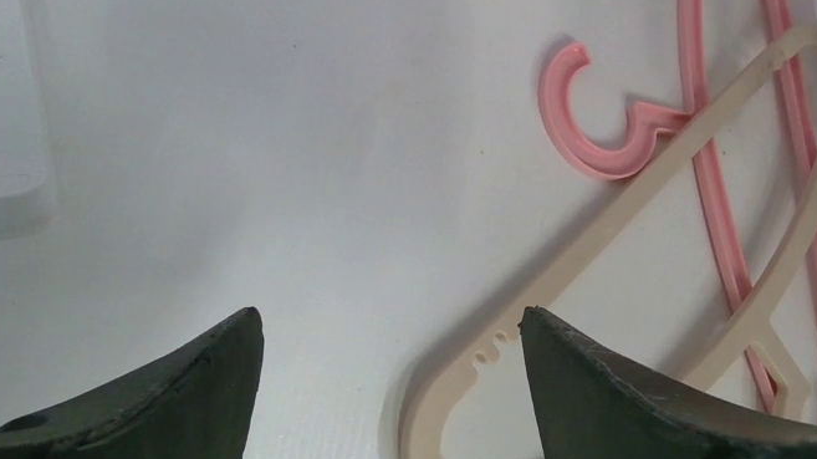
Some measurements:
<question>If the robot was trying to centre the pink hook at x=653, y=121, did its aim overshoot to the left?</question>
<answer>yes</answer>
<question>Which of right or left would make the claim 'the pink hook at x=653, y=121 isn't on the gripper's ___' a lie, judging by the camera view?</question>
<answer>right</answer>
